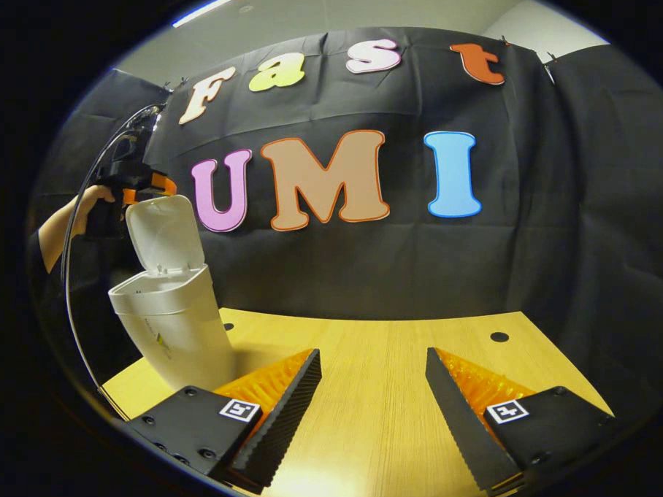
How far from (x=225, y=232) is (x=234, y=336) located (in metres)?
0.40

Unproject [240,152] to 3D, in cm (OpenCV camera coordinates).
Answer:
(-32.4, -37.5, 72.8)

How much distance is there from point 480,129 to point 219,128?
2.911ft

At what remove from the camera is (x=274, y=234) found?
75.5 cm

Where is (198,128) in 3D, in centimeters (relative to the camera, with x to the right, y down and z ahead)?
(-56.2, -55.2, 74.7)

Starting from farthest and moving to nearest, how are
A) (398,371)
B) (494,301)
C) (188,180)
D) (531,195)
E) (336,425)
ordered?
(188,180)
(494,301)
(531,195)
(398,371)
(336,425)

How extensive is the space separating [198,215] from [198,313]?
58.5 centimetres

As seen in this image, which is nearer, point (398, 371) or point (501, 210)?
point (398, 371)

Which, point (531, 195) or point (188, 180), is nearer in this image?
point (531, 195)

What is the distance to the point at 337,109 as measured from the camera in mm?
629

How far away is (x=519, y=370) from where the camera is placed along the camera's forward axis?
0.34 metres

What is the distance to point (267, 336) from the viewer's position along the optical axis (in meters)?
0.65

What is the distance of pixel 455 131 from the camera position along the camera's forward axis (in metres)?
0.56

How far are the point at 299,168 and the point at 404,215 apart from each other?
348 millimetres

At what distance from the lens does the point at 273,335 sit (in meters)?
0.65

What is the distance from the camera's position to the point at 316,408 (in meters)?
0.35

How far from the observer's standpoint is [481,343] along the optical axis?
0.48 meters

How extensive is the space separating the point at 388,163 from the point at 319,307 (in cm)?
54.9

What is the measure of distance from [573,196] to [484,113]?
0.43m

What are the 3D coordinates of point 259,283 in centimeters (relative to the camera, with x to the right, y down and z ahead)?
(-25.4, 13.2, 81.0)

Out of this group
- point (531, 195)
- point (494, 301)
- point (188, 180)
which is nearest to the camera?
point (531, 195)

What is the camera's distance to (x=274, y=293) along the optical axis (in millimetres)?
804

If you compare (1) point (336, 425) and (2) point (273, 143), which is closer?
(1) point (336, 425)
